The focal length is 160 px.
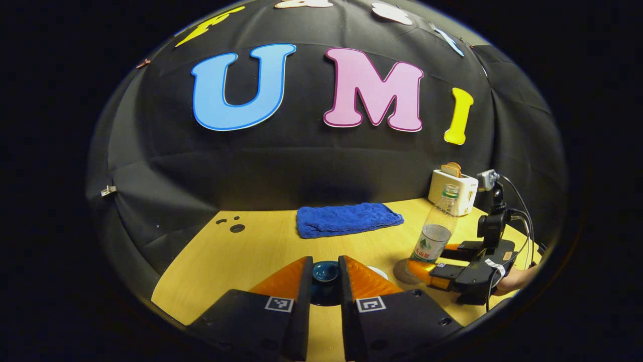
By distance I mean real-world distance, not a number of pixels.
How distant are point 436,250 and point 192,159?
2.277ft

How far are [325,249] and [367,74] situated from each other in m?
0.59

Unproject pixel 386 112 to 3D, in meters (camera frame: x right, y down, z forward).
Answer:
(0.198, -0.265, 0.453)

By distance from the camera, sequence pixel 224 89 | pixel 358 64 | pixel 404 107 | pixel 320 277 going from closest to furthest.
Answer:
pixel 320 277 → pixel 224 89 → pixel 358 64 → pixel 404 107

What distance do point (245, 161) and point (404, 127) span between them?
53.9cm

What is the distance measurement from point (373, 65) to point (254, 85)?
36.8 centimetres

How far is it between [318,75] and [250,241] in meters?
0.57

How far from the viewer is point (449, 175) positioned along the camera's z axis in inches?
20.42

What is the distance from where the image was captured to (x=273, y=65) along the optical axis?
1.025 ft

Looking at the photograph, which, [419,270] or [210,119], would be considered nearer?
[419,270]

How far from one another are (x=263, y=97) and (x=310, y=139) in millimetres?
195

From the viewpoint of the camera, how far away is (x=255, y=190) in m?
0.53

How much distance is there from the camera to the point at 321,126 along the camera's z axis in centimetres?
44.6

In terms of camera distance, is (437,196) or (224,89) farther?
(437,196)

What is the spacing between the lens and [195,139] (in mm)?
373

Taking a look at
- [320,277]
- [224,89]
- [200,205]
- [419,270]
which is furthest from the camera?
[200,205]

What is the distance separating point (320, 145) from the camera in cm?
47.6

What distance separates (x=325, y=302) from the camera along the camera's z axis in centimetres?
9.2

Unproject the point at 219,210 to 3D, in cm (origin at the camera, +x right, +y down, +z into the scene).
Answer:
(-43.8, 12.3, 56.2)

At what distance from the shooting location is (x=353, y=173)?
0.55 metres

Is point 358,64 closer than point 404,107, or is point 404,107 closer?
point 358,64

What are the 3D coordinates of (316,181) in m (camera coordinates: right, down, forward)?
(-0.030, -0.013, 0.542)

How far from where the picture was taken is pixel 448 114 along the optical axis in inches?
18.41
